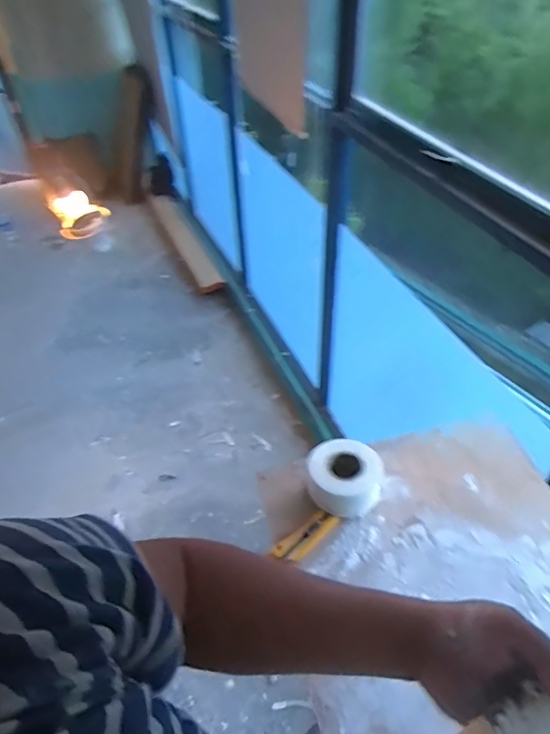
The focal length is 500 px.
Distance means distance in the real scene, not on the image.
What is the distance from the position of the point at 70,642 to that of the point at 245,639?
0.249 metres

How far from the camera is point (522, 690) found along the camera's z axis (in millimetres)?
344

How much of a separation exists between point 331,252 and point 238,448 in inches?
47.78

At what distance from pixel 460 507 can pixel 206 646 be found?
470mm

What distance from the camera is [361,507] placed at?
729 millimetres

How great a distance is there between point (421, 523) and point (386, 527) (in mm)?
51

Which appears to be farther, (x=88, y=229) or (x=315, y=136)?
(x=315, y=136)

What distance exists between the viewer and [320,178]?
230.8cm

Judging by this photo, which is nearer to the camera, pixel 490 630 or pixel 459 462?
pixel 490 630

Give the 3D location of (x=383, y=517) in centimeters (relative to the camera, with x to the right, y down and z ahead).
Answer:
(16.2, 22.5, 74.1)

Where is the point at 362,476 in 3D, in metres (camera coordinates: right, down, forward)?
(0.128, 0.161, 0.727)

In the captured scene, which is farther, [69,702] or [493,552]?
[493,552]

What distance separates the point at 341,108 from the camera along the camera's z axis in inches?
71.63

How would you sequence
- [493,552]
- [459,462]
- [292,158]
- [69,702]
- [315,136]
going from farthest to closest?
1. [292,158]
2. [315,136]
3. [459,462]
4. [493,552]
5. [69,702]

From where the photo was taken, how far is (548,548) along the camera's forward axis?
69.0cm

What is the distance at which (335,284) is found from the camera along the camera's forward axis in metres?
2.818

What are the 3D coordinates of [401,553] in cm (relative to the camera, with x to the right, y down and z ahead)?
(17.9, 26.4, 70.4)

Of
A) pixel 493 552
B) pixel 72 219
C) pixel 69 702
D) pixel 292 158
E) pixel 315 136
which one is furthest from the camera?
pixel 292 158

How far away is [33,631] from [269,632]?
0.885 feet

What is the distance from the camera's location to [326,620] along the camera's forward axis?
428 mm

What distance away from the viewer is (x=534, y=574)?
2.173 ft

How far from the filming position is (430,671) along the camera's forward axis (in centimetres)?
38.2

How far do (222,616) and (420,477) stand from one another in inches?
17.91
